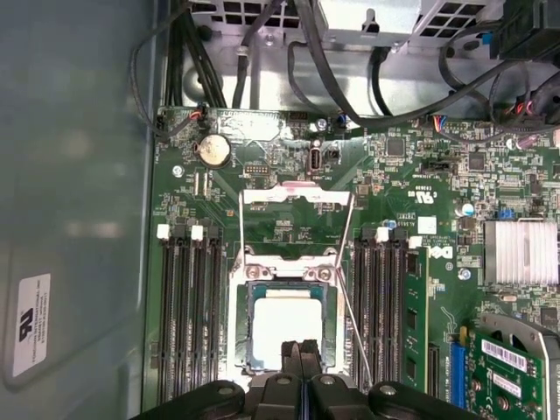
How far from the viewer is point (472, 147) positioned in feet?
0.792

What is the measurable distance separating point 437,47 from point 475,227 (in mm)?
138

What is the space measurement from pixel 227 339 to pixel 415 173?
16.8 centimetres

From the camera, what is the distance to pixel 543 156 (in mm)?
244

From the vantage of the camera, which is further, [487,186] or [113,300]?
[487,186]

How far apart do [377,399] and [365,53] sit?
0.233 metres

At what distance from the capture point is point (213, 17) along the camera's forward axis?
0.773 ft

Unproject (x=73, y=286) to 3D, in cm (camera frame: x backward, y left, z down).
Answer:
(-13.9, 8.3, 2.9)

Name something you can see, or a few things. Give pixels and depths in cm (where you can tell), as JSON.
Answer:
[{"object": "load plate", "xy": [297, 197]}, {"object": "cpu", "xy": [288, 318], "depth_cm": 22.0}]

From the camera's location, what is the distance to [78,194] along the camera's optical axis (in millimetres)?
141

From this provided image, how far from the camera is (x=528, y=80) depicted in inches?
9.10

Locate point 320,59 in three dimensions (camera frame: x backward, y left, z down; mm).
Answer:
(-174, -21, -78)

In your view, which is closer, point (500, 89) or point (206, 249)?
point (206, 249)

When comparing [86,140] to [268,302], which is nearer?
[86,140]

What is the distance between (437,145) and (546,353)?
0.454 feet

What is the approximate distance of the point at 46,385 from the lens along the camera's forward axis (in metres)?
0.122

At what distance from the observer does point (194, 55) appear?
243mm

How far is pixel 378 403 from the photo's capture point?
0.345ft
